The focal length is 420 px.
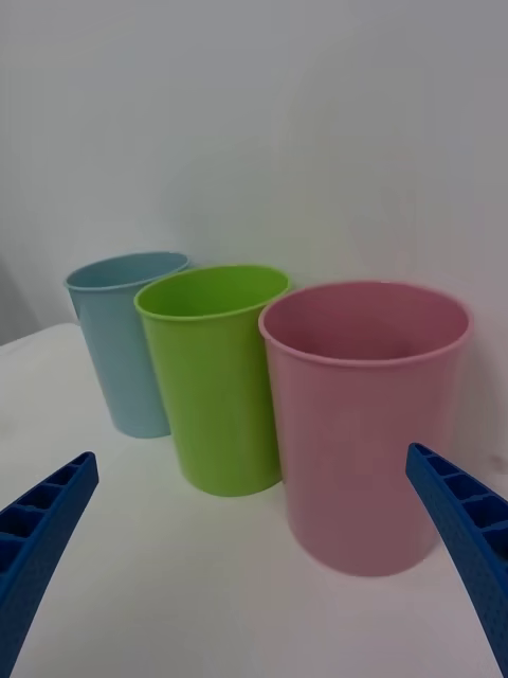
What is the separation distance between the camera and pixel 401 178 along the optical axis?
0.363m

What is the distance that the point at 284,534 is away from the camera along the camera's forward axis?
417 mm

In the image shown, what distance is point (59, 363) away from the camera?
32.72 inches

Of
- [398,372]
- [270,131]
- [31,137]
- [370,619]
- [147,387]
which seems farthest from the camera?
[31,137]

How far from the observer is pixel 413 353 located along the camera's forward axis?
38.7 cm

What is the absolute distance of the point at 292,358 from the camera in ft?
0.974

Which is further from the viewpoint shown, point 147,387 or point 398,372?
point 147,387

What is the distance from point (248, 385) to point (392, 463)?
15.3 centimetres

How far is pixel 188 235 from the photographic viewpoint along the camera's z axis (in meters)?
0.582

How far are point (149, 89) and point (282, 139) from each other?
0.218m

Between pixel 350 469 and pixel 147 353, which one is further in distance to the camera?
pixel 147 353

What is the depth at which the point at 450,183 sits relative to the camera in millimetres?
339

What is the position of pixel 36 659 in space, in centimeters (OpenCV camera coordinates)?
(-17.4, 25.9, 33.6)

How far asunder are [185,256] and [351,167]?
0.890 feet

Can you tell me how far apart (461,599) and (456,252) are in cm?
29.1

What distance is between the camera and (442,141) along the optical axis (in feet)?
1.083

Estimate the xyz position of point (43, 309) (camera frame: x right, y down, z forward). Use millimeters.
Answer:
(-546, -86, 1100)

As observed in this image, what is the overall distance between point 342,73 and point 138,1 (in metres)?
0.292

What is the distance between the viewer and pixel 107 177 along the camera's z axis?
2.167 feet

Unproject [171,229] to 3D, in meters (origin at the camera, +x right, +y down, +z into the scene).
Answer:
(-0.112, -0.163, 0.602)

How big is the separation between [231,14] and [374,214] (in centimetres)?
24.7

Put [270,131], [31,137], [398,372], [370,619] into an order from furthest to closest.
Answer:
[31,137], [270,131], [370,619], [398,372]
